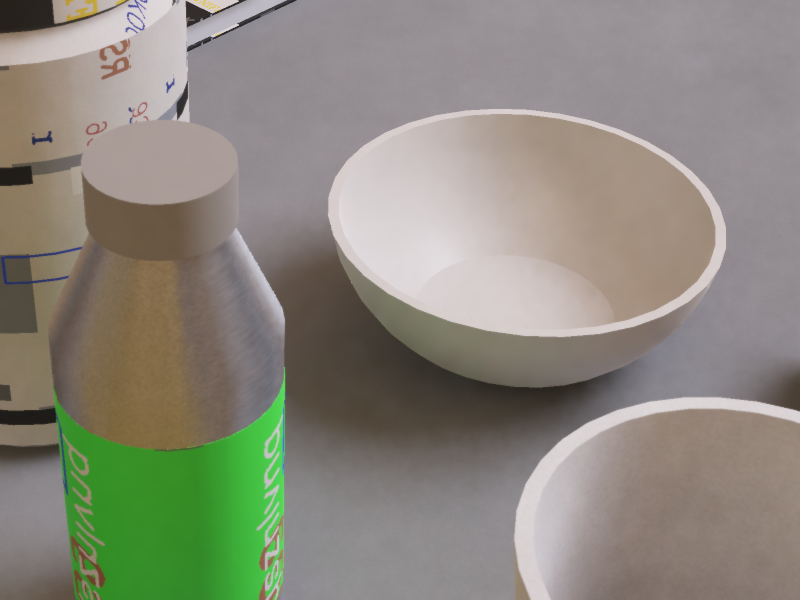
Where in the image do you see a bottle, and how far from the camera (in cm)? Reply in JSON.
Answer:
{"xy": [169, 378], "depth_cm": 32.0}

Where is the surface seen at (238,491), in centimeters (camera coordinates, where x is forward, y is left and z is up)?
(34.4, 3.4, -4.0)

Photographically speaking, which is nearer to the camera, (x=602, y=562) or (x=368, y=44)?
(x=602, y=562)

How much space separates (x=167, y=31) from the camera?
38.9cm

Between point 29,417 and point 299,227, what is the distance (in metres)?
0.131

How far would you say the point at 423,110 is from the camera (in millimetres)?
589

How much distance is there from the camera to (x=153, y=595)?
0.355 metres

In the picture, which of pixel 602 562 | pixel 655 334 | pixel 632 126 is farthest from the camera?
pixel 632 126

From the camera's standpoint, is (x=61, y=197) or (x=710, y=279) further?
(x=710, y=279)

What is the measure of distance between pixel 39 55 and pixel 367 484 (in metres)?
0.144

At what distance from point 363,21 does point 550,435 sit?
243 millimetres

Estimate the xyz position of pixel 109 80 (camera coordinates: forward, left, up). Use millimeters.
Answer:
(378, 67, 51)

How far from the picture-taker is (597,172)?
50.9 centimetres

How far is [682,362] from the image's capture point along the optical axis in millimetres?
482

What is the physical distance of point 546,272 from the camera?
0.507 m

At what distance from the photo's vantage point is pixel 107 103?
0.381m

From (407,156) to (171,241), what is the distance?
200 mm

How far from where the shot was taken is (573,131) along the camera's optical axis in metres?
0.508
